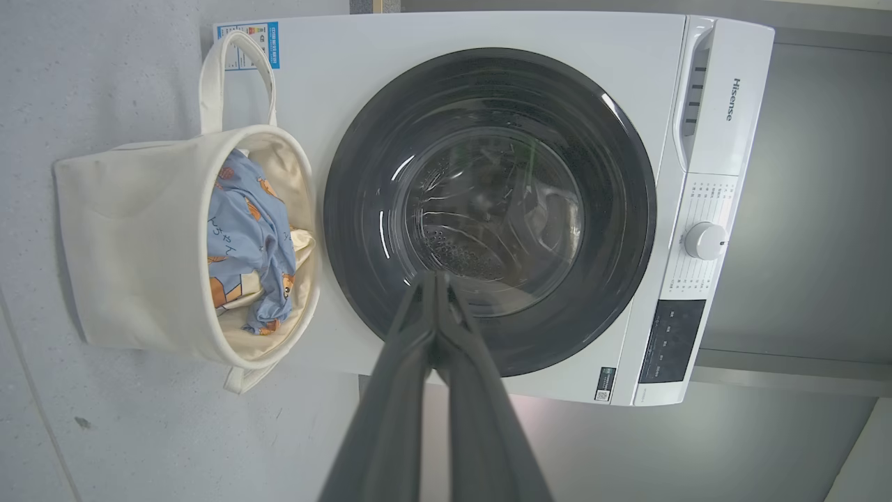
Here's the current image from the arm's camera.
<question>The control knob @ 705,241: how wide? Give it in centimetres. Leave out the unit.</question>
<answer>5.9</answer>
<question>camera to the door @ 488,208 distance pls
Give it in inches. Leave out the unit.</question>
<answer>22.2</answer>
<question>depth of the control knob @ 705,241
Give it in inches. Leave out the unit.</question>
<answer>19.9</answer>
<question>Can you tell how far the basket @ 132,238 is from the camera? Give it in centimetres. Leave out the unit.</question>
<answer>33.0</answer>
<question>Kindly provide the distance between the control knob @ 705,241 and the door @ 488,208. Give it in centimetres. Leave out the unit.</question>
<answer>32.9</answer>
